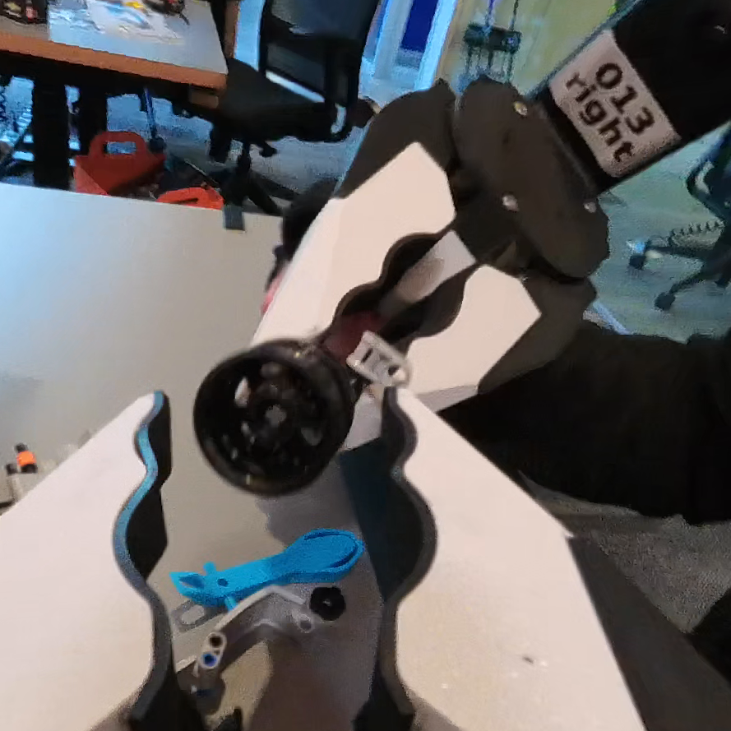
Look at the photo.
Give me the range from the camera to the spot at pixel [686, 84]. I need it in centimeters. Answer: 21.4 cm
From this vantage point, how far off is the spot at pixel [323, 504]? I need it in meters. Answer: 0.332 m
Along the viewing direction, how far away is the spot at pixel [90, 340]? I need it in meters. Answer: 0.397 m
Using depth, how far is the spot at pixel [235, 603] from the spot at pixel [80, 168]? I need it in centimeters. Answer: 197.2 cm
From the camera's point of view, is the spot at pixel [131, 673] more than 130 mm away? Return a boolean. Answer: false
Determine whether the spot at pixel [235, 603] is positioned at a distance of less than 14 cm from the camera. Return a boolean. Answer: false
